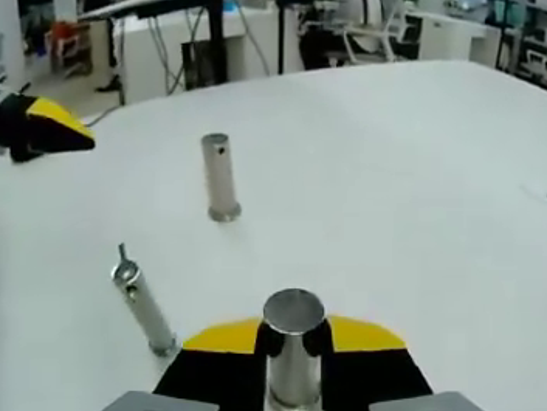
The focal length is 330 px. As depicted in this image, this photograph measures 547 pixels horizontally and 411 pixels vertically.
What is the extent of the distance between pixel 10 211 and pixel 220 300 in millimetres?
247

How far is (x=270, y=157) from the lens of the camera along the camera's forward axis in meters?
0.327

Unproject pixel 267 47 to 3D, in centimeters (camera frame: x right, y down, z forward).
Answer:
(-4.5, -97.3, 185.9)

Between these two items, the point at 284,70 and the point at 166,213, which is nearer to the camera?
the point at 166,213

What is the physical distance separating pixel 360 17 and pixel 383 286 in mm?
2230

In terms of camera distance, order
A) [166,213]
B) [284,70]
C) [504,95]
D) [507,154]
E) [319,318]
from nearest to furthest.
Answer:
[319,318]
[166,213]
[507,154]
[504,95]
[284,70]

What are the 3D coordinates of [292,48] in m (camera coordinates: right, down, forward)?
(0.118, -1.030, 1.988)

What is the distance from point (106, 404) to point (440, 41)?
3.478m

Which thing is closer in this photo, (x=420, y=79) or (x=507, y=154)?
(x=507, y=154)

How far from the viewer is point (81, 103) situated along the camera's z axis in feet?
9.094

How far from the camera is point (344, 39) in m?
2.029

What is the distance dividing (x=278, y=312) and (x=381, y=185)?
0.206m

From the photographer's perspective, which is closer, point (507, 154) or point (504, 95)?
point (507, 154)

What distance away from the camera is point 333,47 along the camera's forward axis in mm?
2145

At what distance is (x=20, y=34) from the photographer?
3.141 m

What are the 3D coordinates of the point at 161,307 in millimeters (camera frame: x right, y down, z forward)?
(-67, 63, 184)

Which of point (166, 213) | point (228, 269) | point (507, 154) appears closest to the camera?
point (228, 269)

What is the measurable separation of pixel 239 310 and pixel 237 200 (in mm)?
108

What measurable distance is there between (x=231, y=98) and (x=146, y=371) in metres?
0.407

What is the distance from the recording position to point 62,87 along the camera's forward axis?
3.330m

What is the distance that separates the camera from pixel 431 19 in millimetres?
2625

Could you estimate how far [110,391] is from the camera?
0.136 metres

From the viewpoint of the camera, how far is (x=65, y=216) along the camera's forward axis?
9.90 inches
